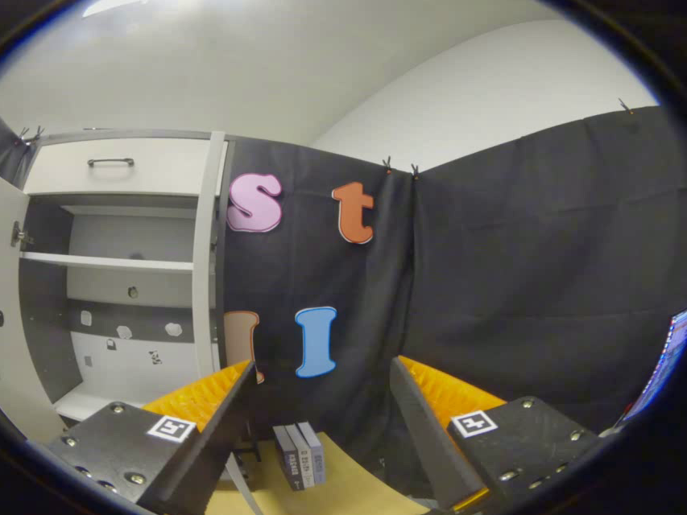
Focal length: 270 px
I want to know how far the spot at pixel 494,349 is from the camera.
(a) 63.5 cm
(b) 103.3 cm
a

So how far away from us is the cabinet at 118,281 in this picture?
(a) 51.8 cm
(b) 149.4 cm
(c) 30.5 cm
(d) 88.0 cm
a

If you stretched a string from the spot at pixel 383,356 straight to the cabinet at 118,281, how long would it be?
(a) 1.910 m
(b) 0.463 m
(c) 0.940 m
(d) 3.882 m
c

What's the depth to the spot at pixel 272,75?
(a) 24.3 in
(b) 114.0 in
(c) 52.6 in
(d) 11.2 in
c

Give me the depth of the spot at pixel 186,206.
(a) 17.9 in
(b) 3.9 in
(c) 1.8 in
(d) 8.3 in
a

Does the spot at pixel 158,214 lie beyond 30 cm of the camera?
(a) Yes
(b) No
a

